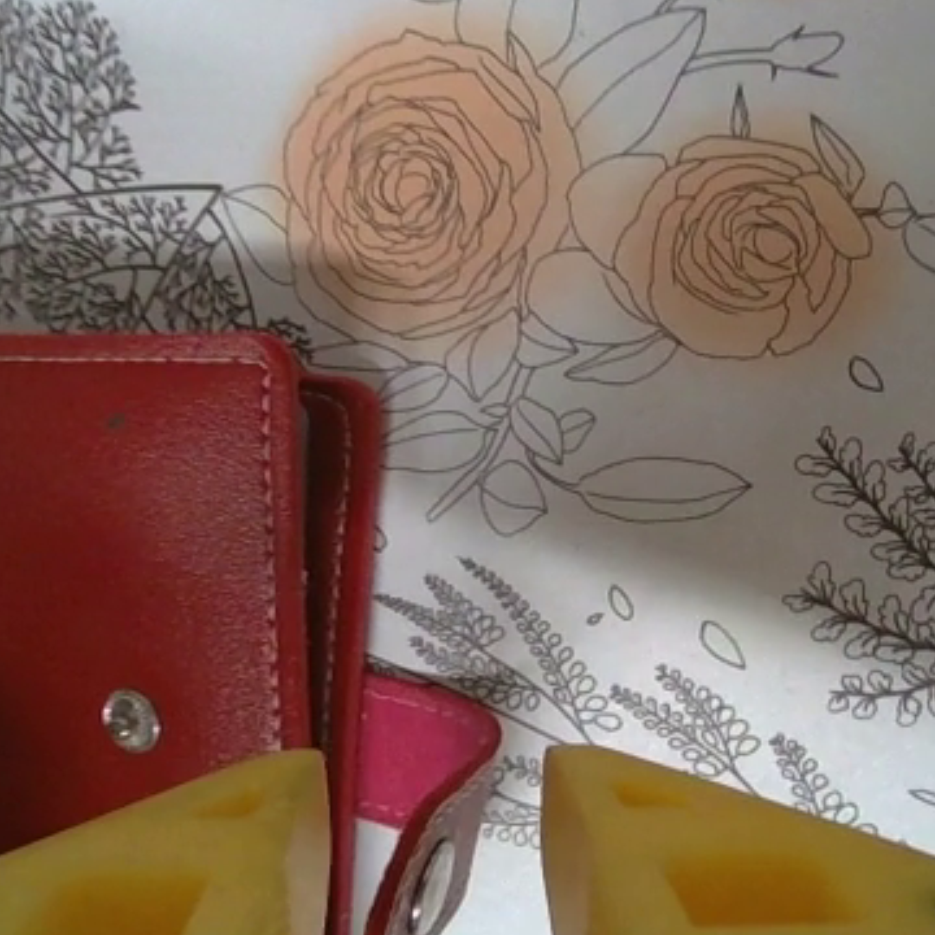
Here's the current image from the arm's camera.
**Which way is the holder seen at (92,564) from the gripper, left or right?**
left

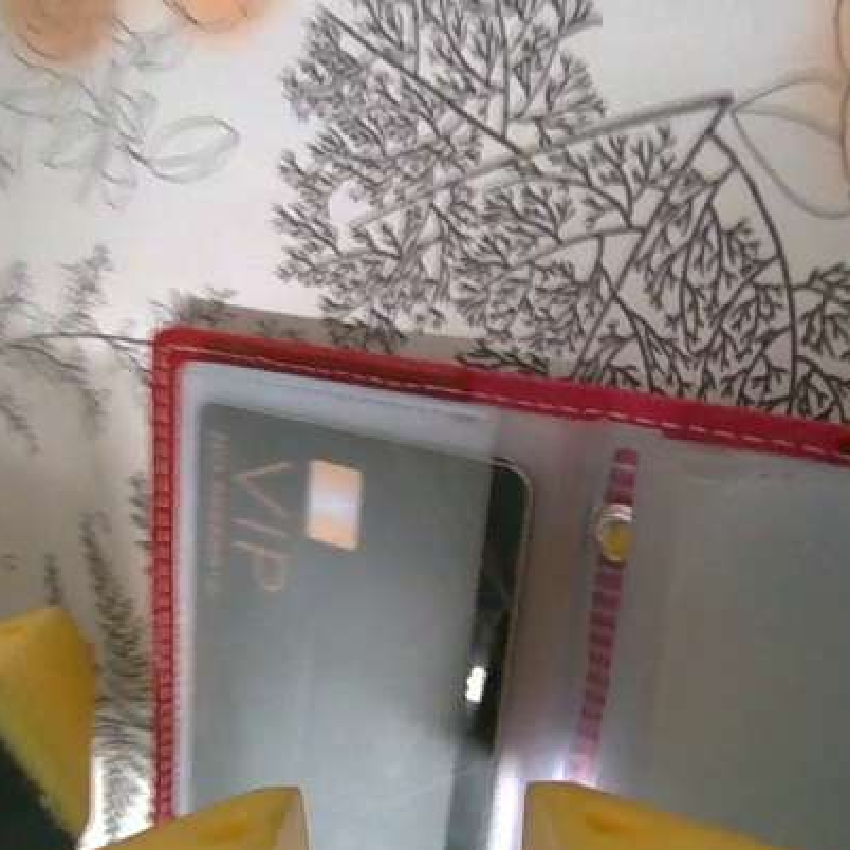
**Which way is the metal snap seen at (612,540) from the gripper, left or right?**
right

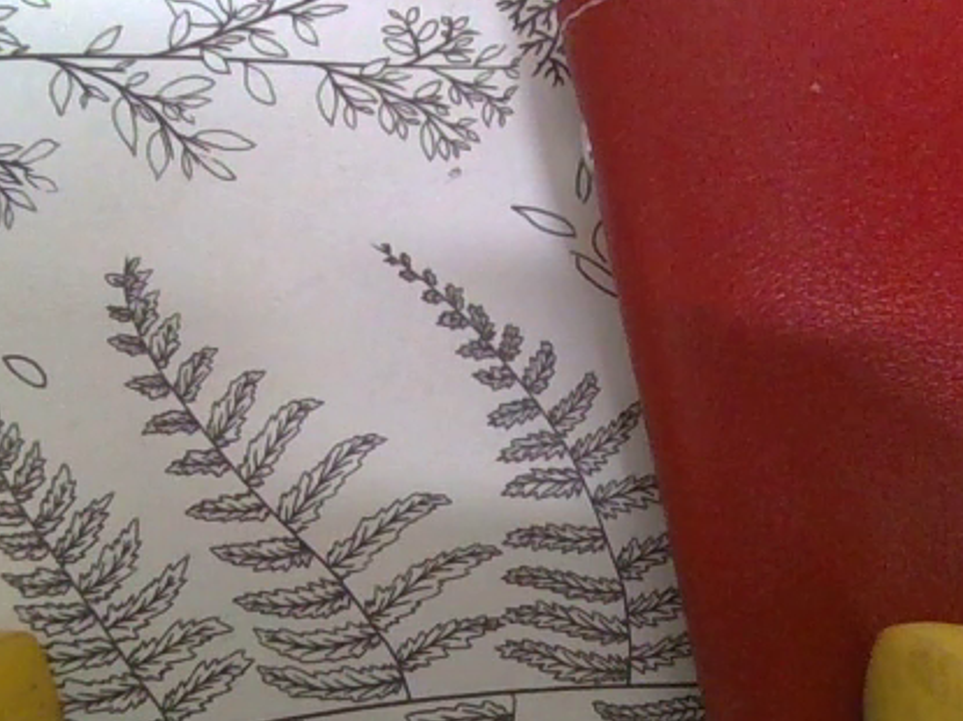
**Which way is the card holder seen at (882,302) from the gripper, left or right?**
right

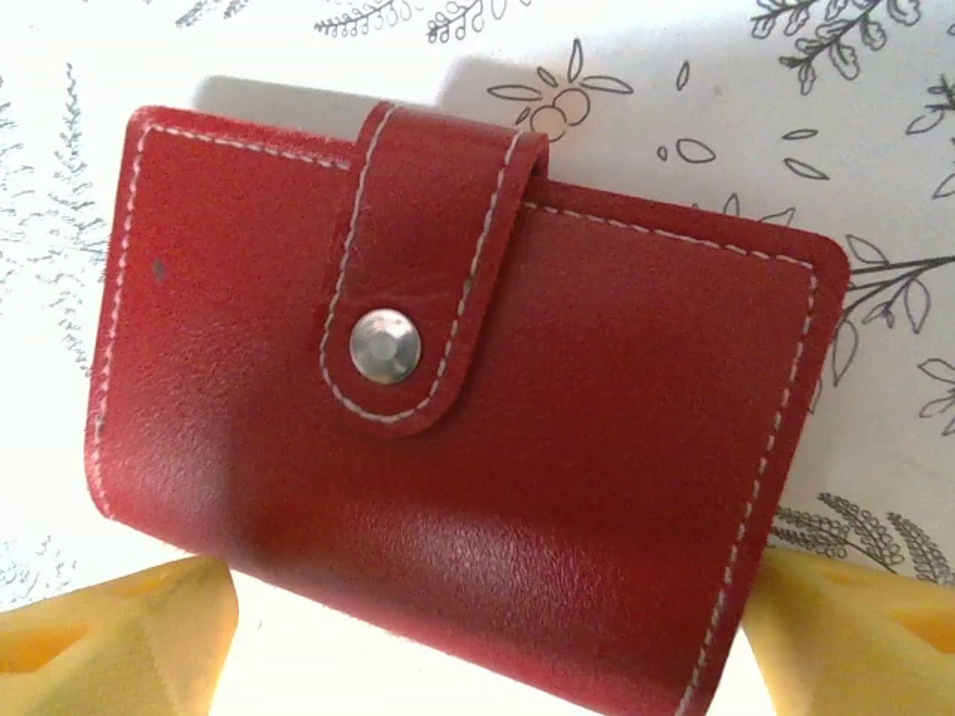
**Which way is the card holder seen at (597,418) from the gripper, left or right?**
right

